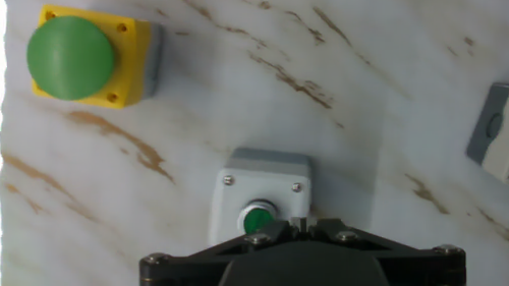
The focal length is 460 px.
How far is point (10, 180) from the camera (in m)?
0.42
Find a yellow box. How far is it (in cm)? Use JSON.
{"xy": [132, 35], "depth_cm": 34.4}
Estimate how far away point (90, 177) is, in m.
0.42
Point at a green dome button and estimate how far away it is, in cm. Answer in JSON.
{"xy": [69, 46], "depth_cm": 32.0}
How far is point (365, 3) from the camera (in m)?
0.41
